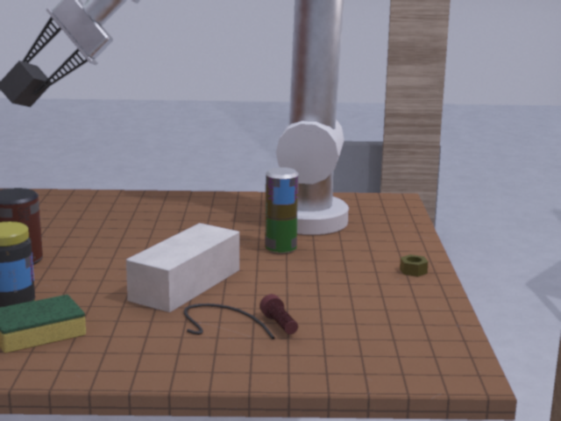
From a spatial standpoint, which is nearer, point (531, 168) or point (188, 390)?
point (188, 390)

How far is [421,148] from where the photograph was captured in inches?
124.76

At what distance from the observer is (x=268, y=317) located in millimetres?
1237

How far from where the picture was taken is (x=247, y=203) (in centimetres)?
171.8

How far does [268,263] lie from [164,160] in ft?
10.11

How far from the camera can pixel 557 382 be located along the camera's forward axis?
6.314ft

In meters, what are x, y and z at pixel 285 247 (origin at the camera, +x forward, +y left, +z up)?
(1.464, -0.008, -0.060)

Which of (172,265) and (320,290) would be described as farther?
(320,290)

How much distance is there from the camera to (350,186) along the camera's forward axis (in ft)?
10.96

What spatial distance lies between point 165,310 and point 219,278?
125mm

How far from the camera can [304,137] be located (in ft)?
4.96

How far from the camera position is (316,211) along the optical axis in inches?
61.81

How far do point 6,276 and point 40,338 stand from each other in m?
0.12

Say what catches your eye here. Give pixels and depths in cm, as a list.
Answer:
- sponge [40,323]: 114.8 cm
- box [182,267]: 126.5 cm

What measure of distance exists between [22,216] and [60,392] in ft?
1.34

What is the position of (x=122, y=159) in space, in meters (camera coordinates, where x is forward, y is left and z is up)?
(4.469, 0.780, 0.253)

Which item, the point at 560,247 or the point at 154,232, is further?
the point at 560,247

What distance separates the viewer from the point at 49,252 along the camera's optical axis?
146.7 centimetres
